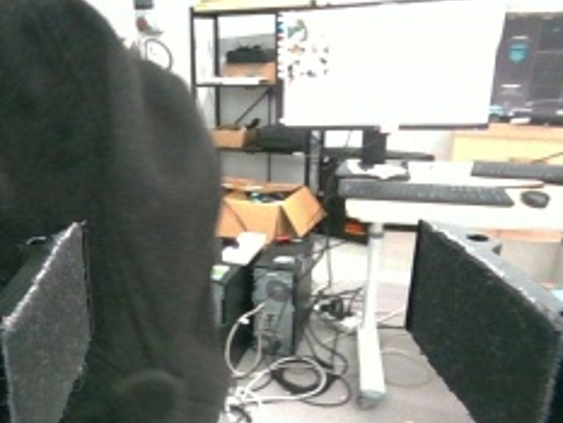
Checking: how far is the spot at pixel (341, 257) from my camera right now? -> 281 cm
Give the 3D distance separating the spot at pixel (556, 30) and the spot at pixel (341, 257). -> 148 cm
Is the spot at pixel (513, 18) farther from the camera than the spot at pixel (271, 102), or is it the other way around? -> The spot at pixel (271, 102)
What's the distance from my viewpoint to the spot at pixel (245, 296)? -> 177 cm
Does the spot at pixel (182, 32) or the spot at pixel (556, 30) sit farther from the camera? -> The spot at pixel (182, 32)
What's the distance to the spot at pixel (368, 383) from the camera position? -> 165 cm
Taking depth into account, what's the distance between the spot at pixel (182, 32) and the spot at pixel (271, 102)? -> 69 cm
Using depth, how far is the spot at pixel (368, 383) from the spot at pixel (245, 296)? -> 47 cm
